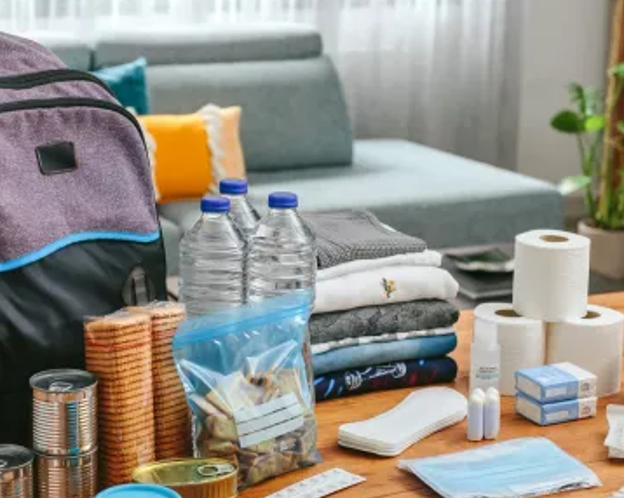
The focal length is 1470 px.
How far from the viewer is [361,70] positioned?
513 cm

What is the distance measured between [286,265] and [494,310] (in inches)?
13.4

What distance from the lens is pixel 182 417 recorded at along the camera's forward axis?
155 cm

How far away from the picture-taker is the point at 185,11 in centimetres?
478

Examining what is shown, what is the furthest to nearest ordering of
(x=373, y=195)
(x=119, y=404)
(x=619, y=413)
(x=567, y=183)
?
(x=567, y=183) → (x=373, y=195) → (x=619, y=413) → (x=119, y=404)

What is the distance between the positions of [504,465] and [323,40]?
3537 mm

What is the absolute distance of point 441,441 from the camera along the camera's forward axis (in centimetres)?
170

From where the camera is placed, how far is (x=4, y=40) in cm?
166

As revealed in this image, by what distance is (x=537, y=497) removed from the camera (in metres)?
1.55

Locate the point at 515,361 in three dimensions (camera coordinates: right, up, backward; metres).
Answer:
(0.26, -0.14, -1.85)

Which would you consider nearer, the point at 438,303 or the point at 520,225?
the point at 438,303

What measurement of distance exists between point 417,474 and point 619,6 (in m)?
3.82

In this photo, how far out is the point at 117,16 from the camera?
15.5 feet

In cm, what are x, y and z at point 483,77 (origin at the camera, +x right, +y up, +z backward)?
(61, 61, -529)

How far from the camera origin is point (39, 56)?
1.66m

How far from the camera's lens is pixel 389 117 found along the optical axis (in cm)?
522

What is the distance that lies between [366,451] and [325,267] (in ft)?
0.88

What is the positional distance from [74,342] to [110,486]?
0.16 metres

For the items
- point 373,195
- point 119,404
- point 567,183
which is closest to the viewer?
point 119,404

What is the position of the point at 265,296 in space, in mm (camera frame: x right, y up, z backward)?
(-53, -55, -1688)

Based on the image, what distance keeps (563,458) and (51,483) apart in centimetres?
57

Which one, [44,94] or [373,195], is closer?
[44,94]

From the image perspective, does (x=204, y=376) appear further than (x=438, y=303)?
No
